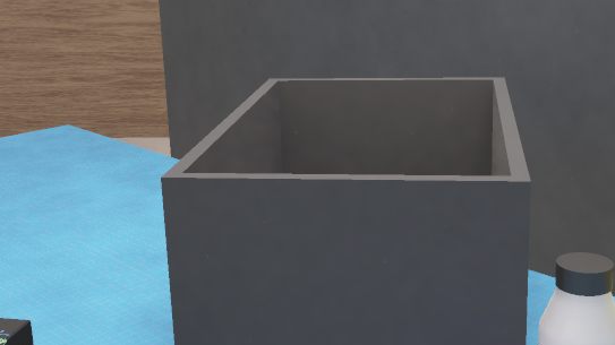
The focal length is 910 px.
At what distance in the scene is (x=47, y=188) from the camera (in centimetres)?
109.2

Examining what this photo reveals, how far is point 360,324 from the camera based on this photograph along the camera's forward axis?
511 mm

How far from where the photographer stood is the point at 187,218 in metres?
0.51

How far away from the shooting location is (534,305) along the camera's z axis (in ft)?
2.38

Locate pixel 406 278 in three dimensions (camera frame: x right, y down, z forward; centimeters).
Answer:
(5.4, 5.8, 49.9)

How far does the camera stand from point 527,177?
481 mm

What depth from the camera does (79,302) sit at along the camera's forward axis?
2.514ft

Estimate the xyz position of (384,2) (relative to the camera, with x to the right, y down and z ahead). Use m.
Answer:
(0.095, -0.209, 1.115)

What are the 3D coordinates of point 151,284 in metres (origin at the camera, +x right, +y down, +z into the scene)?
(-0.136, 0.097, 0.797)

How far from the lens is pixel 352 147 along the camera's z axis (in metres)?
0.79

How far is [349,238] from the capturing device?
1.633 ft

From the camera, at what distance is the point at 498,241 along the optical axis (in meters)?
0.48
